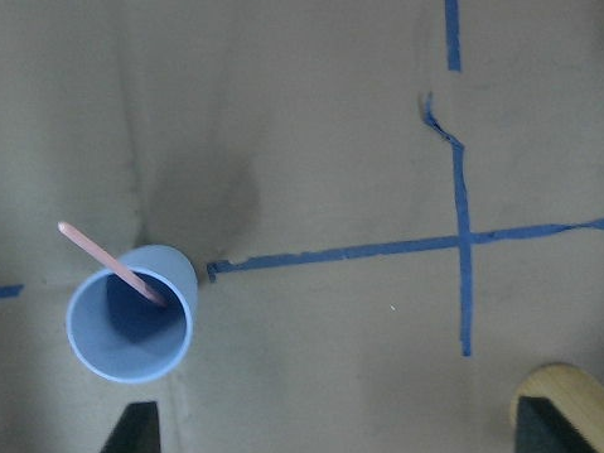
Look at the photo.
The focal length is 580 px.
Q: Compute the depth of pixel [449, 391] in camera coordinates. Tell me briefly.
A: The camera is separated from pixel [449, 391] by 52.5 cm.
Q: Less than 30 cm between the lens and pixel [293, 77]?
A: No
Q: So how far away from us is pixel [18, 205] in this picture? Use a full sentence.
A: From the look of it, pixel [18, 205] is 47.2 cm from the camera.
Q: Estimate depth: pixel [298, 152]. Use a full sentence.
A: In this image, the depth of pixel [298, 152] is roughly 46.7 cm.
Q: What distance is pixel [102, 63] from the camera at? Tell me briefly.
A: In camera coordinates, pixel [102, 63] has a depth of 44.4 cm.
Q: How far apart are pixel [293, 77] and pixel [18, 205] in real space, point to point? Use a full sentence.
A: Taking depth into account, pixel [293, 77] and pixel [18, 205] are 24.6 cm apart.
Q: Find the distance between pixel [51, 134] and the camera. Use a full sentence.
A: From where the picture was taken, pixel [51, 134] is about 45.8 cm away.
Q: At what distance from the camera does pixel [511, 117] appear? Use a full sentence.
A: From where the picture was taken, pixel [511, 117] is about 46.4 cm away.
